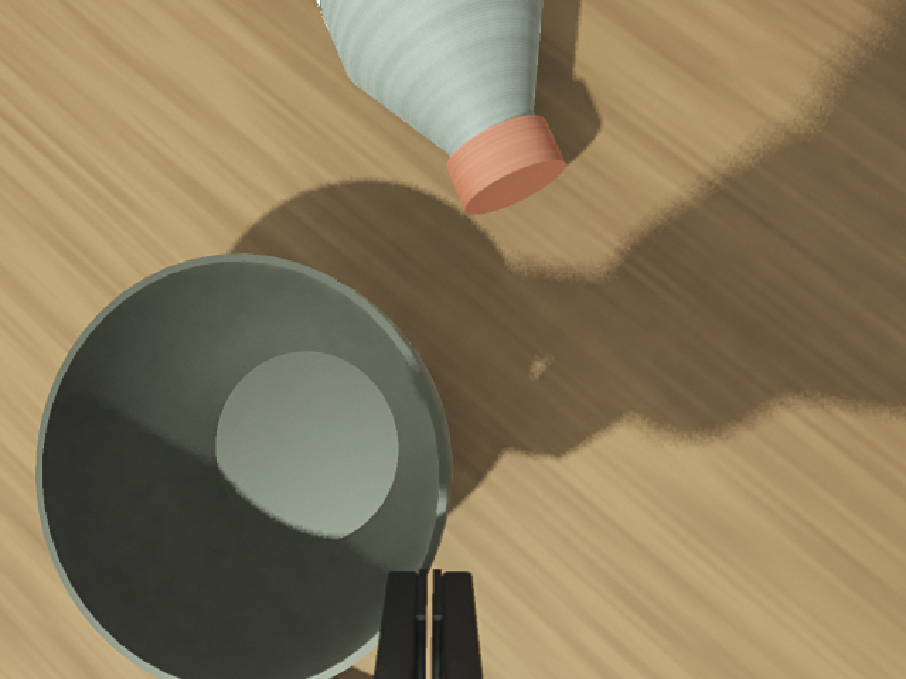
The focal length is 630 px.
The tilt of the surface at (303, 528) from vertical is 90°.
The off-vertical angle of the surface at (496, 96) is 57°.
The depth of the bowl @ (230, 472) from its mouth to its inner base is 4.8cm.
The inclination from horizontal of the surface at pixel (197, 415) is 45°.
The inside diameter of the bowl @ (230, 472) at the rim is 10.8cm.
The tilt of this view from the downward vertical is 9°.
